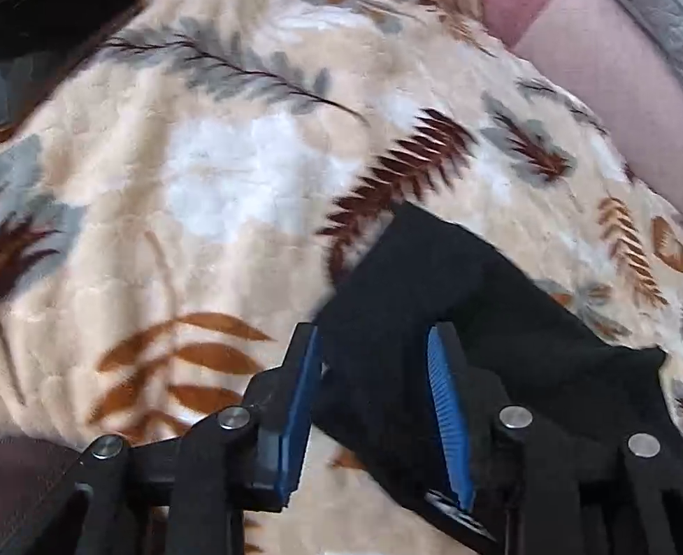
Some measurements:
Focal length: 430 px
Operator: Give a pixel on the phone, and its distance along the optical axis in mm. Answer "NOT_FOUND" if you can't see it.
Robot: NOT_FOUND
Operator: Locate a leaf-patterned blanket and estimate the distance from the camera (mm). Answer "NOT_FOUND" if you can't see it.
Robot: [212, 172], 215 millimetres
Operator: what is distance between the surface at [130, 346] and the surface at [568, 54]
Robot: I'd say 666 millimetres.
